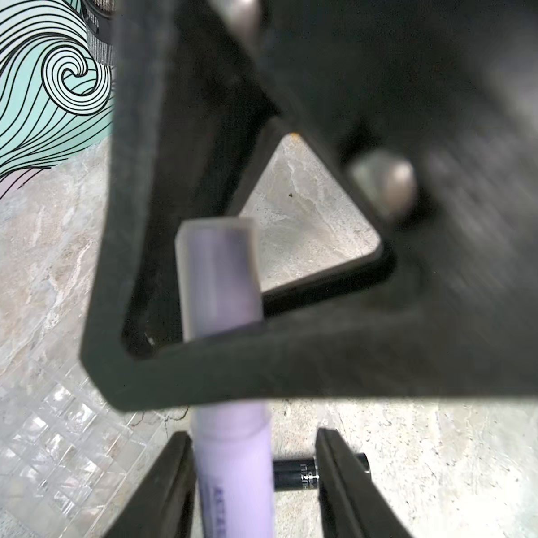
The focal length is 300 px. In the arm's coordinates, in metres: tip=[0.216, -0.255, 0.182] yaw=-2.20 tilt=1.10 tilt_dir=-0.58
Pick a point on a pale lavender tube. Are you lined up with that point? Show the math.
Pale lavender tube: pixel (249, 497)
Spot straight below the gripper: (278, 482)
Gap right in the image: about 0.002 m
Gap up in the image: about -0.013 m
Image right, in the arm's axes = (cos(yaw), sin(yaw)) = (cos(-2.20), sin(-2.20)) = (-0.589, -0.808)
Image up, in the arm's axes = (-sin(yaw), cos(yaw)) = (0.808, -0.589)
Move = gap right * image right + gap up * image up = 0.002 * (-0.589, -0.808) + (-0.013) * (0.808, -0.589) = (-0.012, 0.006) m
Target = tip + move = (0.216, -0.255) + (-0.012, 0.006) = (0.204, -0.249) m
Distance to move = sqrt((-0.012)^2 + 0.006^2) = 0.013 m
Lined up (within 0.02 m)? 0.013 < 0.02, so yes
